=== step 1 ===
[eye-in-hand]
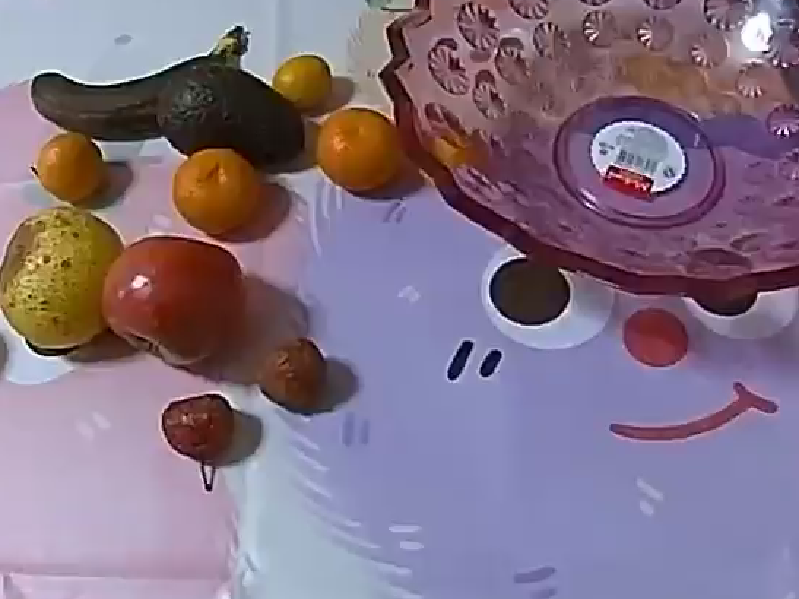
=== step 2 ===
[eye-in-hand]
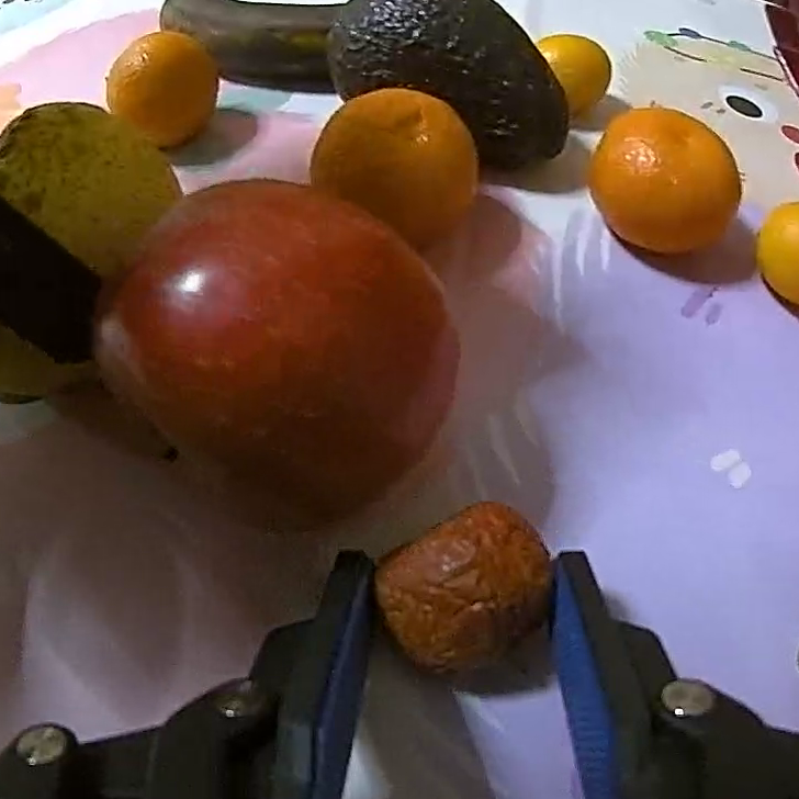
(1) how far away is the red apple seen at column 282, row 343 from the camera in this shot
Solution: It's 9.3 cm away.
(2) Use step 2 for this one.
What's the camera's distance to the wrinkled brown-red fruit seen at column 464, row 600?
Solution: It's about 10.7 cm away.
